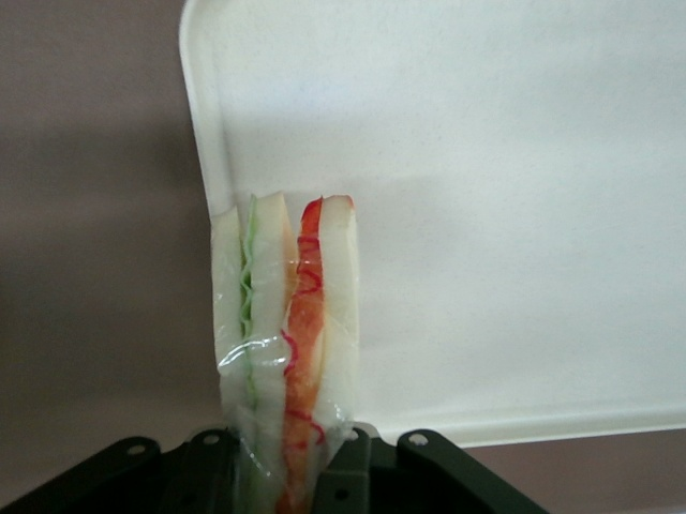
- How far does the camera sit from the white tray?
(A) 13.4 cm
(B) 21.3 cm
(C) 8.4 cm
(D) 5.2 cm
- B
